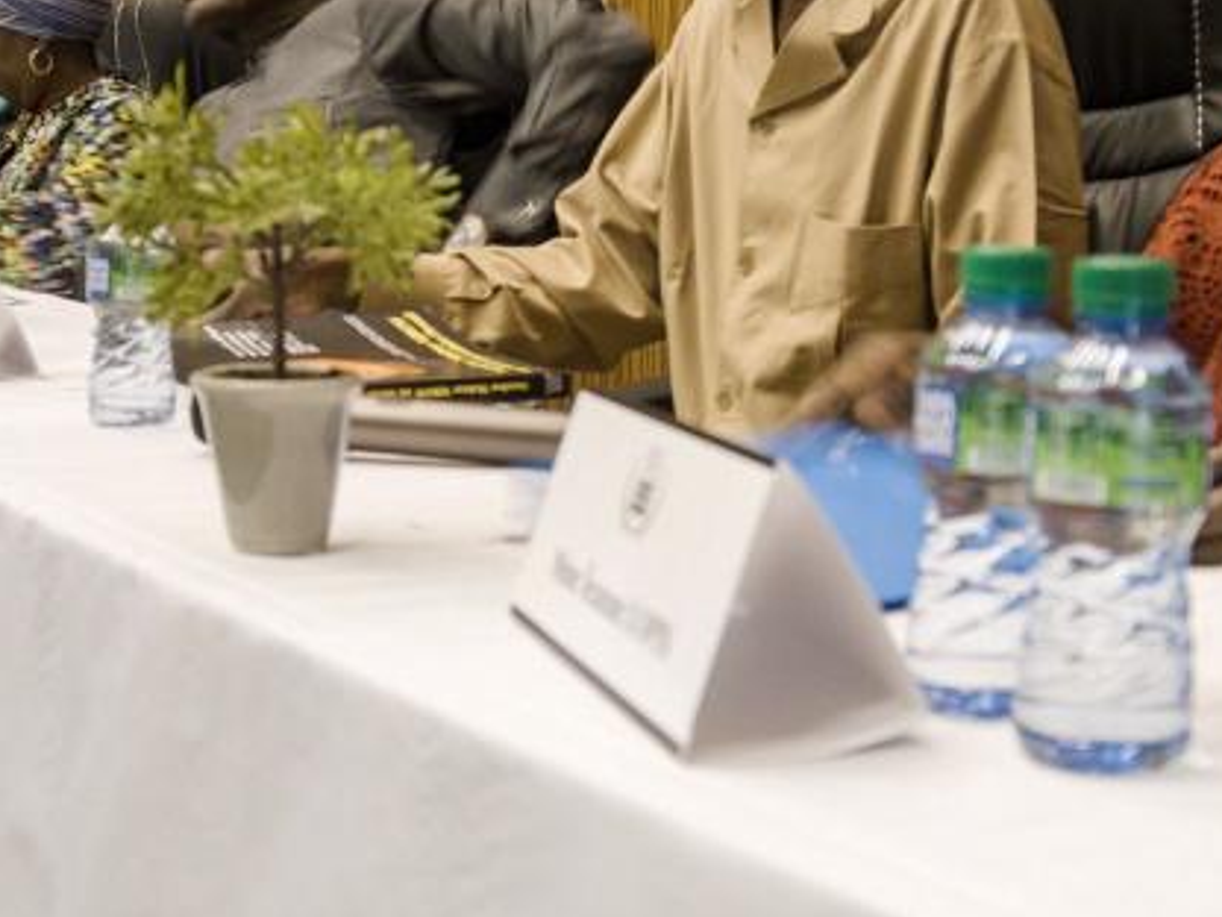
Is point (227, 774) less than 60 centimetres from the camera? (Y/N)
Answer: N
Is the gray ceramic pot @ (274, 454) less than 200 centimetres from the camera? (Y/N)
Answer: Y
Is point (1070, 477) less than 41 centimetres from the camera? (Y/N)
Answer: N
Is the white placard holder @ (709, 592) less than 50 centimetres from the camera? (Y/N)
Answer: N
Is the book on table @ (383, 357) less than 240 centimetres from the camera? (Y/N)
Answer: Y
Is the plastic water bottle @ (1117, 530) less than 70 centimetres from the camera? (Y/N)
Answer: N
